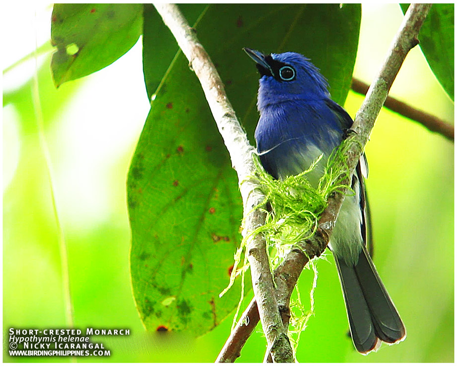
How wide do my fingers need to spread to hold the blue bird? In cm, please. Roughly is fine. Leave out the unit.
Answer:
4
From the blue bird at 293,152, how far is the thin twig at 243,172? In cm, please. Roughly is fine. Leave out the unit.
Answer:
6
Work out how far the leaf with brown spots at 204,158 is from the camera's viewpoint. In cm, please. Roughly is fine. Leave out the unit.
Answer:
32
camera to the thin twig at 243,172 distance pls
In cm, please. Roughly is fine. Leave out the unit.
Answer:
25
